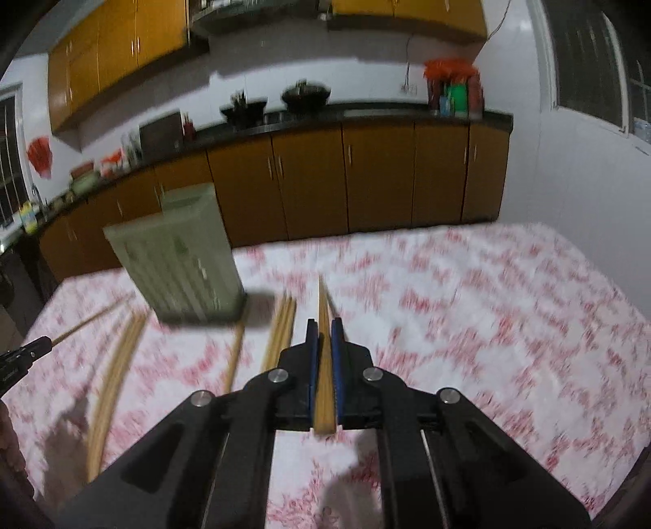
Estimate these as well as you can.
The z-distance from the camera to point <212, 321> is 27.4 cm.
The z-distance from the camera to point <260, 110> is 130.0 cm.
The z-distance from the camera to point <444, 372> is 19.6 cm.
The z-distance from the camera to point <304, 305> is 29.2 cm.
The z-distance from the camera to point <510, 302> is 24.9 cm.
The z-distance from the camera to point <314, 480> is 13.3 cm.
